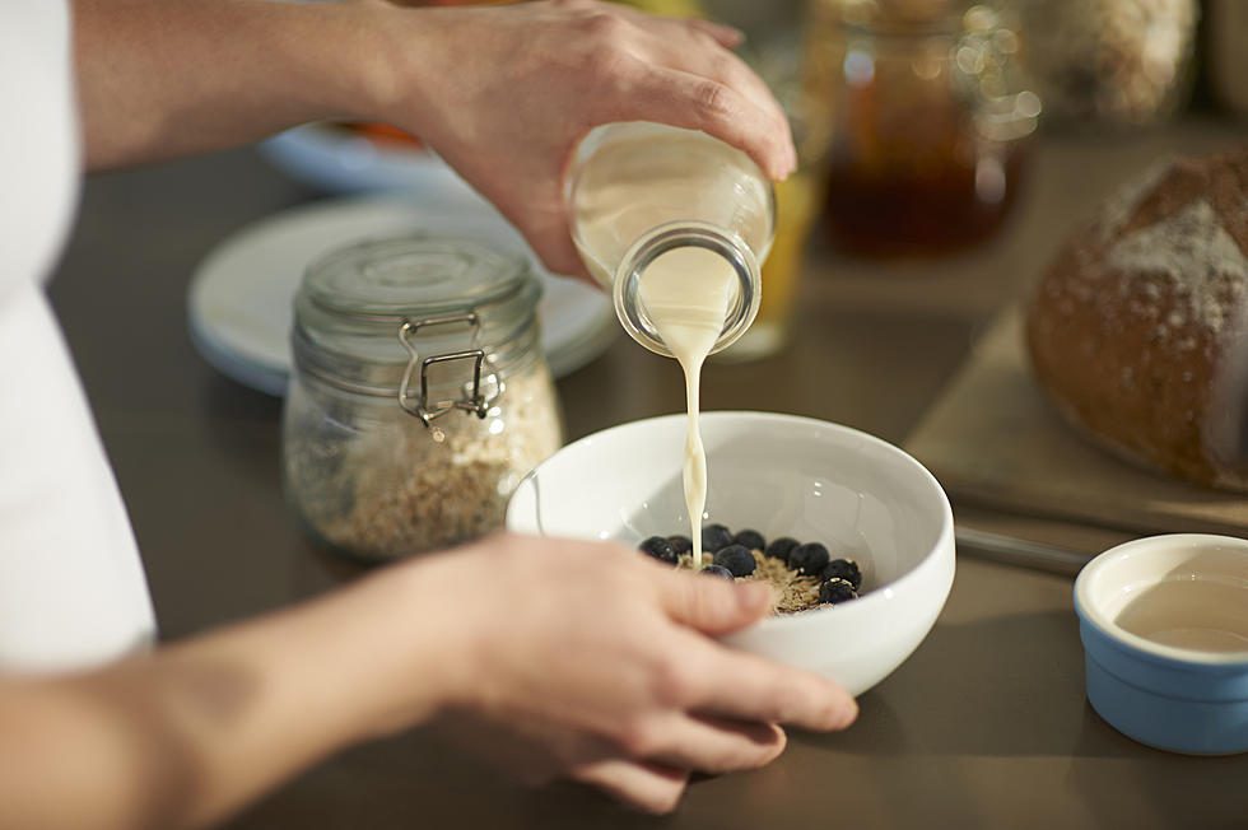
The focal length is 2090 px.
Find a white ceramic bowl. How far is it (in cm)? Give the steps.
Pixel: (774, 504)
Endpoints: (557, 455), (950, 581)
Apparent size = √((950 - 557)² + (581 - 455)²) = 413 px
Physical size ≈ 14.5 cm
Distance from the camera = focal length × physical size / apparent size = 2090 × 14.5 / 413 = 73.4 cm
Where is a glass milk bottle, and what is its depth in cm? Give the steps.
Pixel: (670, 217)
Endpoints: (581, 145), (759, 293)
Apparent size = √((759 - 581)² + (293 - 145)²) = 231 px
Physical size ≈ 8.3 cm
Distance from the camera = focal length × physical size / apparent size = 2090 × 8.3 / 231 = 75.1 cm
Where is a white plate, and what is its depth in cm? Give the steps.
Pixel: (310, 232)
Endpoints: (191, 285), (600, 293)
Apparent size = √((600 - 191)² + (293 - 285)²) = 409 px
Physical size ≈ 19.0 cm
Distance from the camera = focal length × physical size / apparent size = 2090 × 19.0 / 409 = 97.1 cm
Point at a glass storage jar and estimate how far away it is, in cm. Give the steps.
Pixel: (415, 393)
Endpoints: (375, 559), (451, 238)
Apparent size = √((451 - 375)² + (559 - 238)²) = 330 px
Physical size ≈ 12.2 cm
Distance from the camera = focal length × physical size / apparent size = 2090 × 12.2 / 330 = 77.3 cm
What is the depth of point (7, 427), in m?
0.610
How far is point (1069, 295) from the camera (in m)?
0.835
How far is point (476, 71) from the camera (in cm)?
77.3
